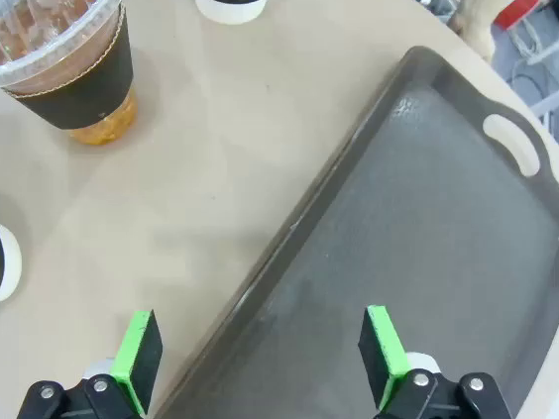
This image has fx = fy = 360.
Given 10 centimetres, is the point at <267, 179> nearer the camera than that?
No.
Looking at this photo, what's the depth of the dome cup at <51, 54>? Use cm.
10.1 centimetres.
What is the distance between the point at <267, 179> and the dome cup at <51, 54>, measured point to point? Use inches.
6.9 inches.
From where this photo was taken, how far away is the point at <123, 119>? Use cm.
21.9 centimetres.
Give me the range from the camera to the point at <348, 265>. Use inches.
10.2 inches.
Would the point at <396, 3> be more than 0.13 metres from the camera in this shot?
Yes.
